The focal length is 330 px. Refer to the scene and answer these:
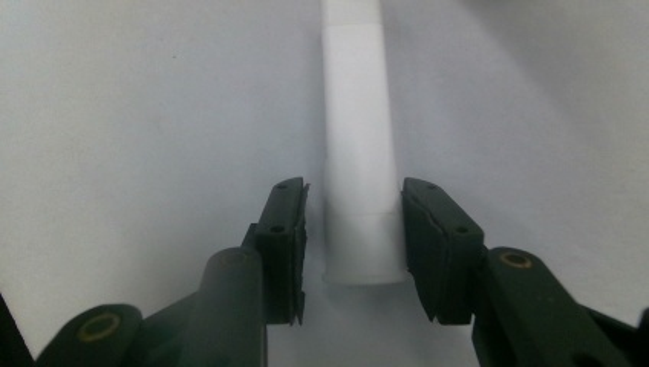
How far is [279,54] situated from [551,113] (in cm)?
9.9

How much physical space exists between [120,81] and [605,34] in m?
0.177

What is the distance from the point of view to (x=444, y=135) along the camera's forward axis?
11.6 cm

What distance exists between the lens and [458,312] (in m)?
0.070

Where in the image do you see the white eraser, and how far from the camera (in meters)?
(357,153), 0.081 meters

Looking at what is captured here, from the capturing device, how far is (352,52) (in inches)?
3.41

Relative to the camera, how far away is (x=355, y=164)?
0.263ft

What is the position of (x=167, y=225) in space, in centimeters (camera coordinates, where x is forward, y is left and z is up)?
(11.7, 5.5, -1.5)

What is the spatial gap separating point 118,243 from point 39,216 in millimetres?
32

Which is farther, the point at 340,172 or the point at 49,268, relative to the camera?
the point at 49,268

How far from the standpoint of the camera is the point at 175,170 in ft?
0.390

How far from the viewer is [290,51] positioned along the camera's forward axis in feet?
0.400

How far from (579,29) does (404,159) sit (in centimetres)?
7.9

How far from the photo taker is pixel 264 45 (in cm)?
12.3

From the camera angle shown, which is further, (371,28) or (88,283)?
(88,283)

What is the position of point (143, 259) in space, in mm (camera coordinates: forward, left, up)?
(116, 63, -27)

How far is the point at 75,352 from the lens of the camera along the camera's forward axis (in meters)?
0.048
